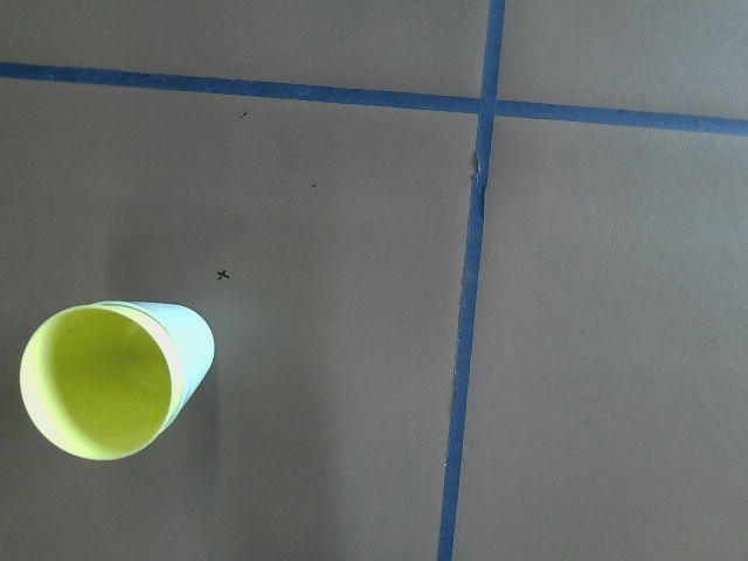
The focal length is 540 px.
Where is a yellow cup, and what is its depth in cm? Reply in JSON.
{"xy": [101, 381], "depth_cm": 32.0}
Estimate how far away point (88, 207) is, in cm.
35.7
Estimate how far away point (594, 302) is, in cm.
36.0
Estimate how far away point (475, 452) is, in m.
0.365
